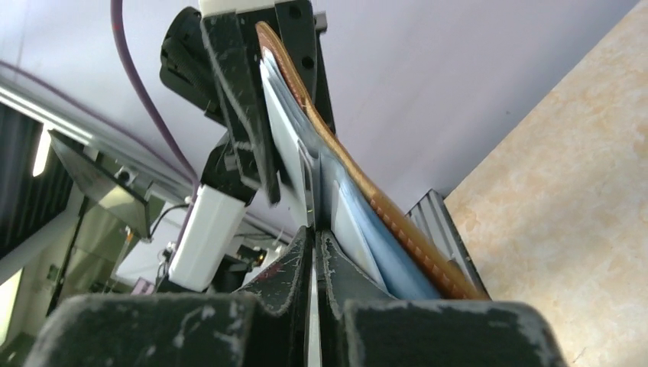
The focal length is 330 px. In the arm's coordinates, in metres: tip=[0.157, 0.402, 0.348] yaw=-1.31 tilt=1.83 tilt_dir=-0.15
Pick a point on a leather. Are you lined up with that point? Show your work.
Leather: pixel (446, 278)
Where the gripper would land if lowered vertically: below the picture
Gap right in the picture ≈ 0.037 m
Gap up in the picture ≈ -0.063 m, after correcting for the viewing angle (in raw pixels, the point is above the landing spot)
Picture right, in the arm's axes = (cos(yaw), sin(yaw)) = (cos(-1.31), sin(-1.31)) = (0.258, -0.966)
Picture up, in the arm's axes = (-sin(yaw), cos(yaw)) = (0.966, 0.258)
Move = gap right × picture right + gap up × picture up = 0.037 × (0.258, -0.966) + (-0.063) × (0.966, 0.258) = (-0.051, -0.052) m
New position = tip + move = (0.157, 0.402) + (-0.051, -0.052) = (0.106, 0.350) m
Length of the move = √((-0.051)² + (-0.052)²) = 0.073 m
Lined up (within 0.02 m)? 0.073 ≥ 0.02, so no
